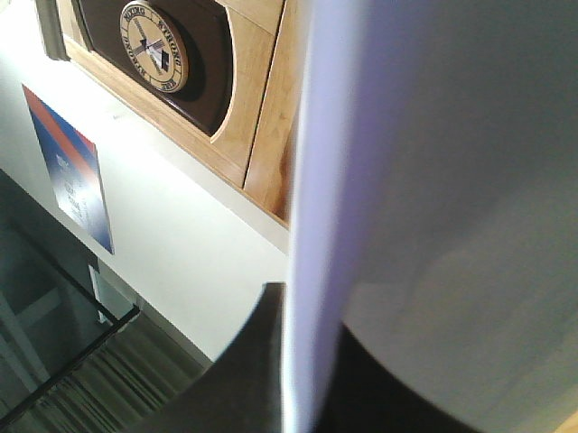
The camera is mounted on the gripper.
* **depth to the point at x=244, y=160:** 88 centimeters.
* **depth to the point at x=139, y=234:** 139 centimeters.
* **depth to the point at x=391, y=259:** 33 centimeters.
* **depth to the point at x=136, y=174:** 118 centimeters.
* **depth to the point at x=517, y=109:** 29 centimeters.
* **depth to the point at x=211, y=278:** 125 centimeters.
